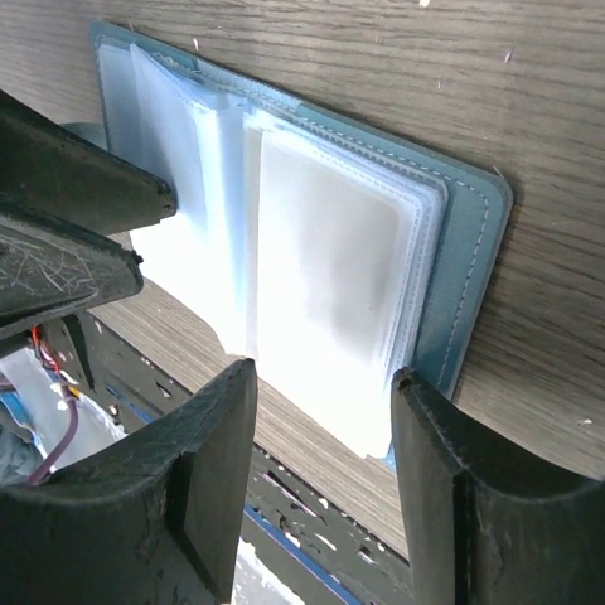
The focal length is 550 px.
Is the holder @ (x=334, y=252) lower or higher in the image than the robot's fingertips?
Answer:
higher
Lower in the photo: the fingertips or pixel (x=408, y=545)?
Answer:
pixel (x=408, y=545)
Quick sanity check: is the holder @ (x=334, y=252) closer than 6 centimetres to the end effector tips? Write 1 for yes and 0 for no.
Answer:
1
